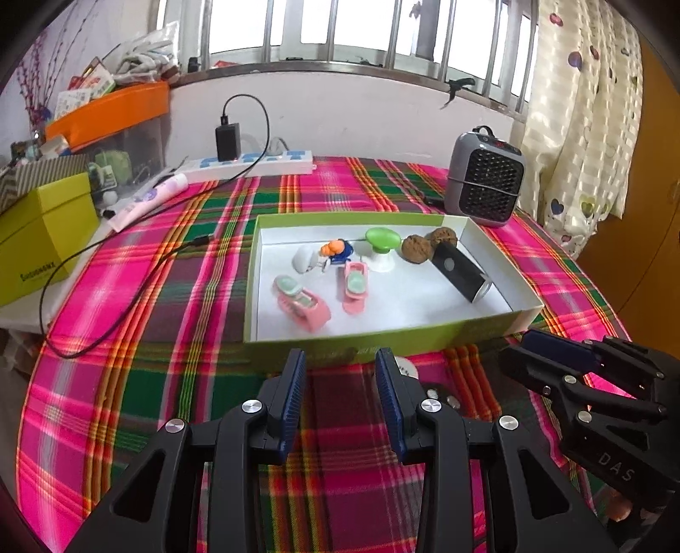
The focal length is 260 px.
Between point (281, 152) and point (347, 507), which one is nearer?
point (347, 507)

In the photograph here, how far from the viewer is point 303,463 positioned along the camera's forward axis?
0.123 m

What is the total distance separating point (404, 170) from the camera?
0.494m

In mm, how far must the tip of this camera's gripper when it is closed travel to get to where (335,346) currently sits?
20

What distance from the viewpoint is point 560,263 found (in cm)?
30.8

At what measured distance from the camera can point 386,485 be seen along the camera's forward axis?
4.57 inches

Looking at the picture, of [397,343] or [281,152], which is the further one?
[281,152]

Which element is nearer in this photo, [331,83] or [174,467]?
[174,467]

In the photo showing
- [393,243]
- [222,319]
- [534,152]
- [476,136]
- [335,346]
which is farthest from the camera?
[534,152]

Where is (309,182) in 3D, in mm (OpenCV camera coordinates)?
(-49, -171, 393)

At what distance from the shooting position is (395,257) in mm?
262

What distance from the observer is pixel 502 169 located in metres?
0.276

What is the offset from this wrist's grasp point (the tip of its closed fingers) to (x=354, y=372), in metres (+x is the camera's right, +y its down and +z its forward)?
(0.010, 0.021, 0.038)

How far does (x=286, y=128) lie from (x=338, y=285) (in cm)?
46.9

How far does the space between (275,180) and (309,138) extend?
0.711 ft

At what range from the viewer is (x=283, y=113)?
477 mm

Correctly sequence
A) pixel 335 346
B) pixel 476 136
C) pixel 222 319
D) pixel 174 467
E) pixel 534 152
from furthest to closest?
pixel 534 152, pixel 476 136, pixel 222 319, pixel 335 346, pixel 174 467

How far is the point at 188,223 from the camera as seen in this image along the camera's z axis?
28.5 centimetres

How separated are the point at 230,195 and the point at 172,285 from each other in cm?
19.2

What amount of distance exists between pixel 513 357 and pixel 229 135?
479 millimetres

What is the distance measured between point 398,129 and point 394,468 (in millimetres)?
642

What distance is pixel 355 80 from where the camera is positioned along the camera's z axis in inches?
17.43

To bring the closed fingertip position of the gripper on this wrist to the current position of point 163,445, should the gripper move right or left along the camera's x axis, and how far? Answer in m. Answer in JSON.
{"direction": "left", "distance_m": 0.051}

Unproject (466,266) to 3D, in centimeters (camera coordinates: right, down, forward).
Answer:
(11.7, -2.1, 22.2)

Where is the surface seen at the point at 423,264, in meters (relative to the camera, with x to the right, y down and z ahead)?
(0.085, -0.025, 0.258)

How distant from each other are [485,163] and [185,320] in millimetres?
379

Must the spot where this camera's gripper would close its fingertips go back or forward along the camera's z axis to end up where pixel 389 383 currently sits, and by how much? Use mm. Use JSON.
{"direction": "back", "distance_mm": 39}
